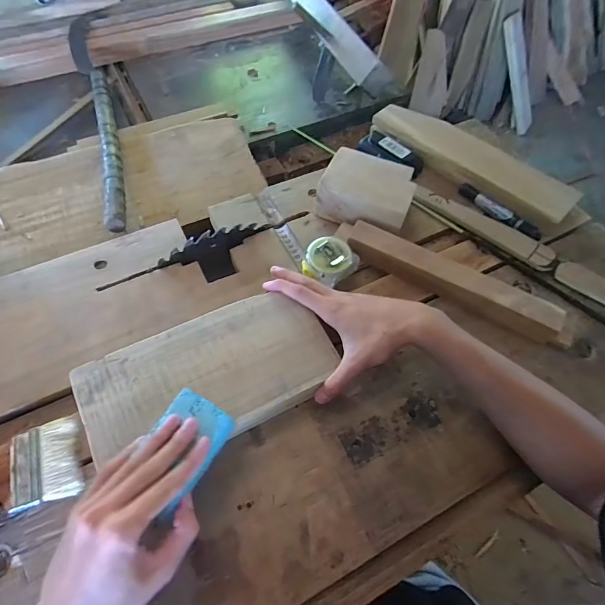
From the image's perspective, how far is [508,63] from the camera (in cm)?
186.7

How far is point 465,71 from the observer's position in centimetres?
190.0

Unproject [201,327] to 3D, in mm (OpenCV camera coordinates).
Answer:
(-114, 28, 430)

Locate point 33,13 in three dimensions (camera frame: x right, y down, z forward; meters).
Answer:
(-0.597, -0.640, 0.849)

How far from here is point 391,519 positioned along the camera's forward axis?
38.4cm

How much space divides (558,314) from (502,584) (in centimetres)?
101.6

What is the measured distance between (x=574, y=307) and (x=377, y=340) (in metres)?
0.31

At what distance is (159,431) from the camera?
33.8 cm

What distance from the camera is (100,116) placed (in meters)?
0.68

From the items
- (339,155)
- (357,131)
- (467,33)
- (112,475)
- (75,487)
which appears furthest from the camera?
(467,33)

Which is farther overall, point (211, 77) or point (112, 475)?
point (211, 77)

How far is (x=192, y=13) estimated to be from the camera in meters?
0.93

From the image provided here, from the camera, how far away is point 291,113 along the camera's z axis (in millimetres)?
800

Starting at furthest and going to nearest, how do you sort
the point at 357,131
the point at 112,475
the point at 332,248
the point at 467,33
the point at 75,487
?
the point at 467,33 → the point at 357,131 → the point at 332,248 → the point at 75,487 → the point at 112,475

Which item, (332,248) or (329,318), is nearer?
(329,318)

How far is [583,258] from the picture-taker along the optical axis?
57.9cm

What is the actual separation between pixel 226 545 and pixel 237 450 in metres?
0.09

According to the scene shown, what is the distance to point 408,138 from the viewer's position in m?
0.63

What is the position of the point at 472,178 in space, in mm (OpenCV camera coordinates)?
(262, -191, 603)

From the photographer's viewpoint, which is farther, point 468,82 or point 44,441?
point 468,82

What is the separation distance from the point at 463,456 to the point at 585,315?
0.852 feet

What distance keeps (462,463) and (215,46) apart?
39.47 inches

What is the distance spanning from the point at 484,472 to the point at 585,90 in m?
2.66
